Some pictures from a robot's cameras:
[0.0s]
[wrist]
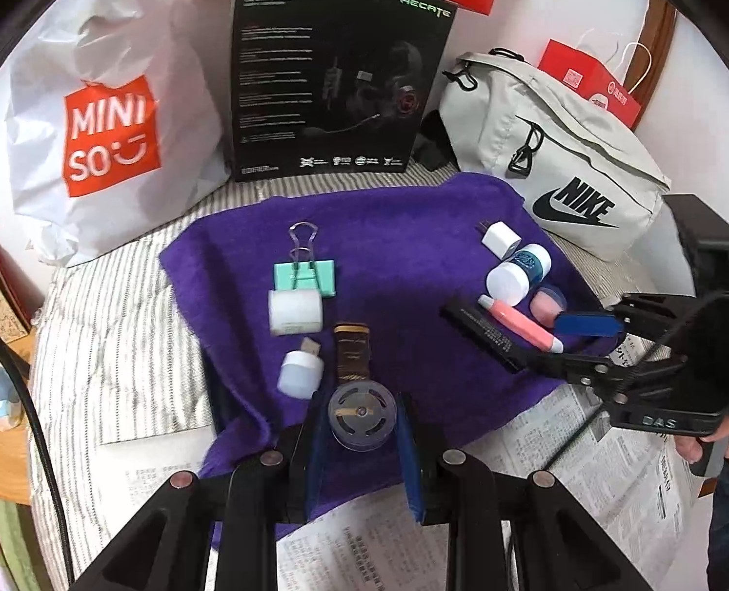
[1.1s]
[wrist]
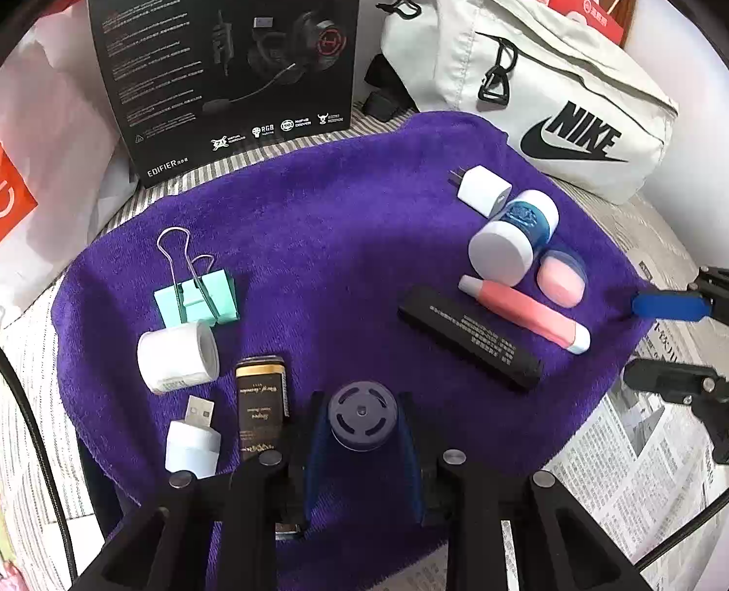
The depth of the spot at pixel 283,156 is 17.0 cm.
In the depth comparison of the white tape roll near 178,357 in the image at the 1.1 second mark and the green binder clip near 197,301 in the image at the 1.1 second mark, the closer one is the white tape roll.
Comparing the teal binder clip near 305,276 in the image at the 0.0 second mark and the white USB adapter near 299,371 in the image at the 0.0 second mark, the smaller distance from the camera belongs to the white USB adapter.
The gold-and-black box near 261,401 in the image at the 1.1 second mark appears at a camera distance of 11.2 cm.
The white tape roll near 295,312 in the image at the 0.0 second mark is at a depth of 17.5 cm.
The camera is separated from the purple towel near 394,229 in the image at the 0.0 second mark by 27.2 cm.
